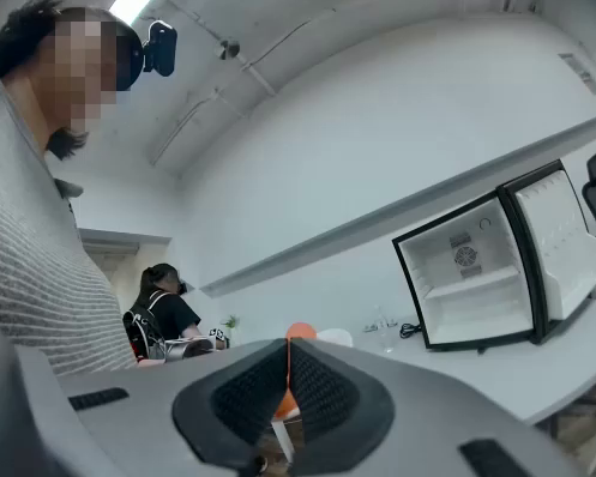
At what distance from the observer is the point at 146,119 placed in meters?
1.44

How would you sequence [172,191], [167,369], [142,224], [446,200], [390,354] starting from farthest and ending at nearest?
[172,191], [142,224], [446,200], [390,354], [167,369]

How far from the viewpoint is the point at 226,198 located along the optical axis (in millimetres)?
1717

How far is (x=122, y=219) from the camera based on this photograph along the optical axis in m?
1.38

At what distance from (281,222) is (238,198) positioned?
1.797 ft

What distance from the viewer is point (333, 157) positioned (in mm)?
1304

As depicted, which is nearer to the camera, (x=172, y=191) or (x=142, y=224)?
(x=142, y=224)

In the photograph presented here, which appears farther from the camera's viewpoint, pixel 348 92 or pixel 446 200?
pixel 348 92

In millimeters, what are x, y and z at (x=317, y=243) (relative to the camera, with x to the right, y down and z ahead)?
(145, 40, 1359)

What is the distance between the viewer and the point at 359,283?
3.924 ft

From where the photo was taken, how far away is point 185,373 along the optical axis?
0.05 metres

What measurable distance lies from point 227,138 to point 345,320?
216.5cm

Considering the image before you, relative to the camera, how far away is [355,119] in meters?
1.26

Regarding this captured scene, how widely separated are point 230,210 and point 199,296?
101.1cm

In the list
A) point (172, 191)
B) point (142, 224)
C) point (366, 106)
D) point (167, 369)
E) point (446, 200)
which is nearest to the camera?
point (167, 369)

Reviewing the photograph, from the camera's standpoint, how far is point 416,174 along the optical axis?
41.96 inches

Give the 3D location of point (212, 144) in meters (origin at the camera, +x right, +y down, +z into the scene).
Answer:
(-1.012, -1.163, 1.948)

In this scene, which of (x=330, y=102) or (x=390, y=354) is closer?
(x=390, y=354)

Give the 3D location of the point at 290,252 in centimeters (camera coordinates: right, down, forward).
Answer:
(-5.7, 10.9, 143.6)

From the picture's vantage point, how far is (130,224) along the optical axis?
144.1cm

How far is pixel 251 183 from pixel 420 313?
5.120 feet

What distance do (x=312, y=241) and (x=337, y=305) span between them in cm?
50.1

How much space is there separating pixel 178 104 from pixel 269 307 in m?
2.30
